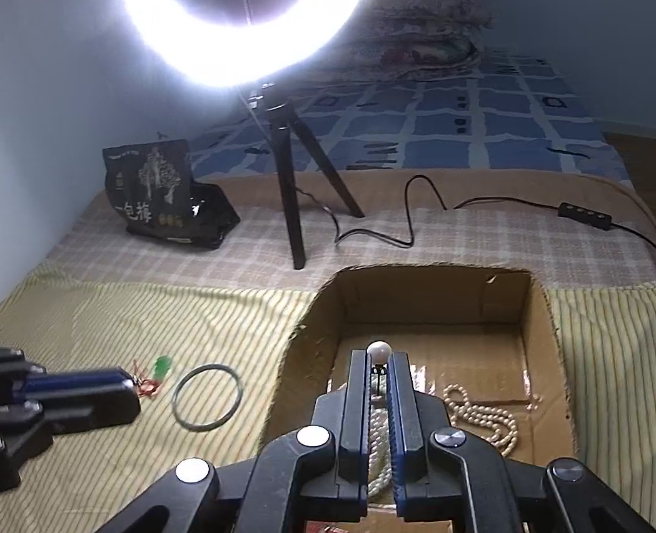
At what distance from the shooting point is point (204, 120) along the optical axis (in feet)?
3.386

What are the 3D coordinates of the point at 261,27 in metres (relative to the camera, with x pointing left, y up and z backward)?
(0.070, 0.228, -0.316)

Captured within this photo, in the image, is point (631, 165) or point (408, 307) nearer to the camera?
point (408, 307)

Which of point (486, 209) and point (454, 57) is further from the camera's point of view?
point (454, 57)

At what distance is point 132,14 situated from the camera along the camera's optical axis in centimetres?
30.9

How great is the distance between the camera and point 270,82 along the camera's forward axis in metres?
0.375

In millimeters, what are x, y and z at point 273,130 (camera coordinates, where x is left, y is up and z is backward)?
(61, 146, -395)

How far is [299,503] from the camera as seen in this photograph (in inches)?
2.61

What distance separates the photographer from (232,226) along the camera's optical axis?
527 millimetres

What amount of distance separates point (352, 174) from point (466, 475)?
54.1 centimetres

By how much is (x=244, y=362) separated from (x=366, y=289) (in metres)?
0.133

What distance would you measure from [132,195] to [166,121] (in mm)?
475

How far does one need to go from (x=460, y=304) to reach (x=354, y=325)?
93 mm

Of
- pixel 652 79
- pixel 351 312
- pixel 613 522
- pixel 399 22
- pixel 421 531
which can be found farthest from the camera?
pixel 652 79

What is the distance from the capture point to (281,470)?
0.232ft

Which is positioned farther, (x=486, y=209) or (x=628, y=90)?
(x=628, y=90)

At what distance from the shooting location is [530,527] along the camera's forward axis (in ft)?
0.193

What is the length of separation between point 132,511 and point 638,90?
1.855 metres

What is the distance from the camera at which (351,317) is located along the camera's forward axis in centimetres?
33.3

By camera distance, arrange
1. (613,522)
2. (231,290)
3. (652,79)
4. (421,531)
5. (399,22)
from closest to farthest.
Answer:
1. (613,522)
2. (421,531)
3. (231,290)
4. (399,22)
5. (652,79)

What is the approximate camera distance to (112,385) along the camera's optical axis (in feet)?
0.461

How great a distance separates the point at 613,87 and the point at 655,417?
158.3 cm

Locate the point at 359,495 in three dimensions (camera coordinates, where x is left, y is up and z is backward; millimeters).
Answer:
(-5, -47, -68)
